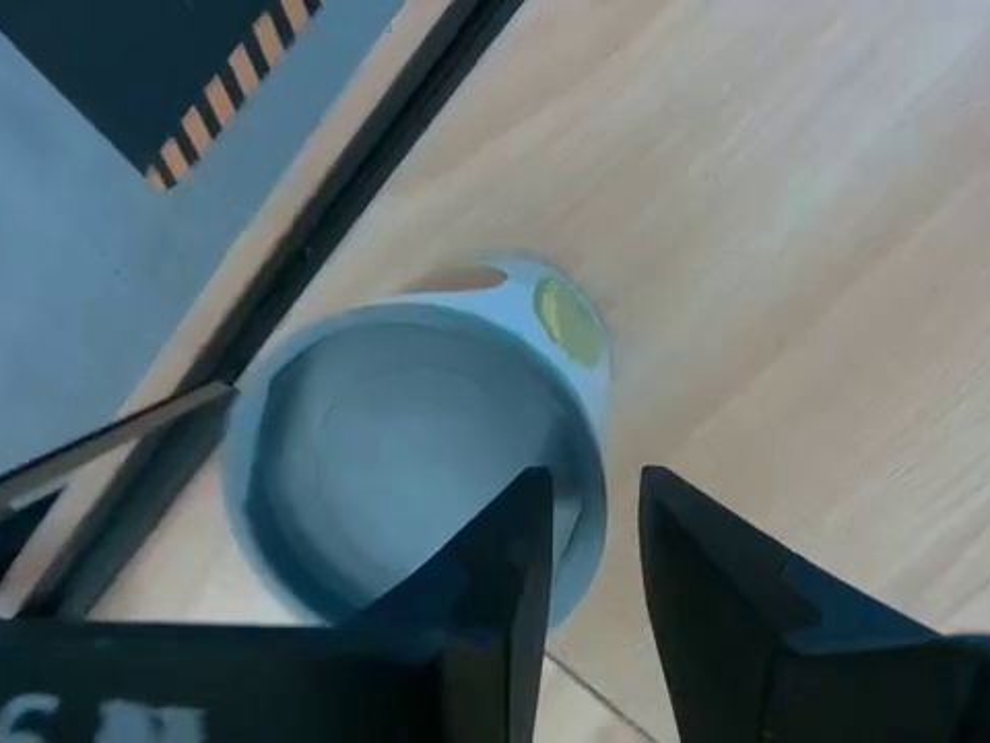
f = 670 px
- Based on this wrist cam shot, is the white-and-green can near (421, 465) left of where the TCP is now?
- yes
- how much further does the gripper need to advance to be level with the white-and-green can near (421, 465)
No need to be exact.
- About 1 centimeter, forward only.
